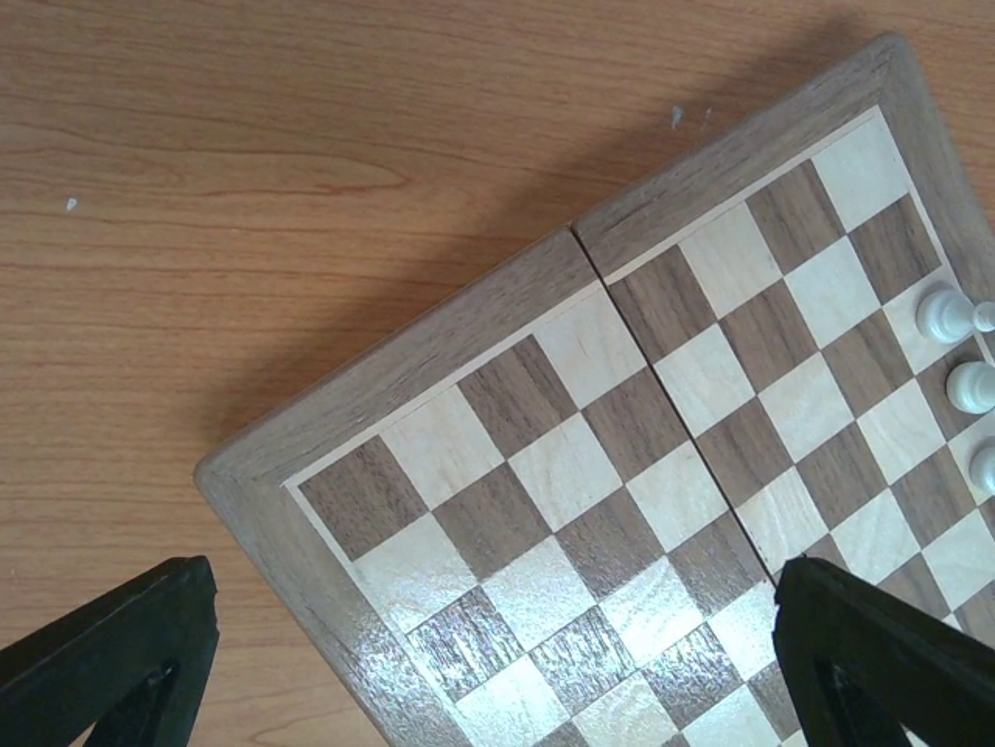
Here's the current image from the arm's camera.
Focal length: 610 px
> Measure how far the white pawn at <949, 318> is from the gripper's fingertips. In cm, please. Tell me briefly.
Roughly 21.6 centimetres.
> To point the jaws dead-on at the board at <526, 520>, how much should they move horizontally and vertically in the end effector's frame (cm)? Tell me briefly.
It's 1.0 centimetres to the right and 5.8 centimetres down.
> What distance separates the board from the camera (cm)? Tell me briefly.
Maybe 20.4 centimetres.
